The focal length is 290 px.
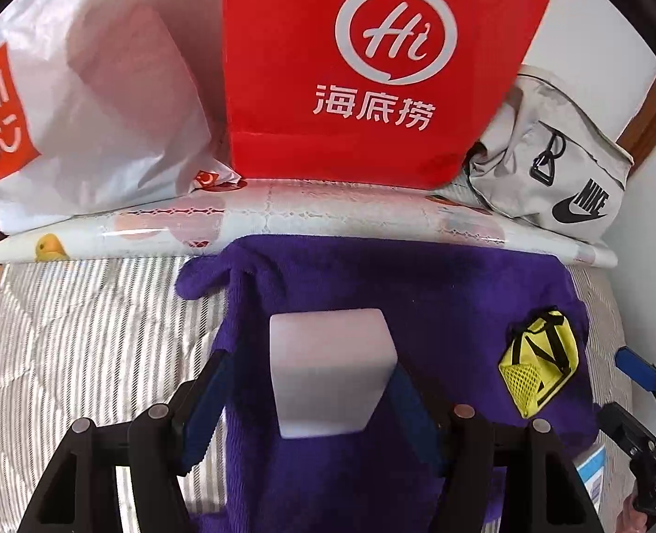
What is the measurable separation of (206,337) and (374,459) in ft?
0.459

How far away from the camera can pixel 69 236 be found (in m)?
0.154

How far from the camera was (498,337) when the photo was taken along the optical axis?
0.219 m

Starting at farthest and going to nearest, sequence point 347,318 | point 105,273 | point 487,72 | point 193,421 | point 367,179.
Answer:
point 367,179 → point 105,273 → point 487,72 → point 347,318 → point 193,421

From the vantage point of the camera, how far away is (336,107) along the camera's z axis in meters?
0.193

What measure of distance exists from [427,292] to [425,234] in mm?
47

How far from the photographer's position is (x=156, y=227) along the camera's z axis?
0.172 meters

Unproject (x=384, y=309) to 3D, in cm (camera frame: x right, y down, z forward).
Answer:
(4.2, 3.1, 20.8)

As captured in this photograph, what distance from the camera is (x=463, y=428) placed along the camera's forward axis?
6.5cm

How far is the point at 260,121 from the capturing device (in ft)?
0.654

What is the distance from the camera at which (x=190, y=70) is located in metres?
0.163

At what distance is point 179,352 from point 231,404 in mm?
65

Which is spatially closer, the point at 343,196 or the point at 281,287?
the point at 281,287

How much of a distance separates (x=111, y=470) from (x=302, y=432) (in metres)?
0.114

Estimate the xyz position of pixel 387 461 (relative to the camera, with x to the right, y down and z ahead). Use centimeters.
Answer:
(4.1, 12.6, 15.2)

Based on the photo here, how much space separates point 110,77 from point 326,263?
0.617ft

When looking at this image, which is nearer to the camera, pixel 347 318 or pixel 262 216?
pixel 347 318

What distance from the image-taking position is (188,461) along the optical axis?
0.195 feet

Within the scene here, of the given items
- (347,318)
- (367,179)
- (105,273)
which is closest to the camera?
(347,318)

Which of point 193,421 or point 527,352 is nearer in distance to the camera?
point 193,421

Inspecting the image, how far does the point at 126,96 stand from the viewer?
0.117 meters

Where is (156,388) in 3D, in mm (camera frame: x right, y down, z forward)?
(-115, 82, 155)

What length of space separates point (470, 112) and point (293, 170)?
0.549ft
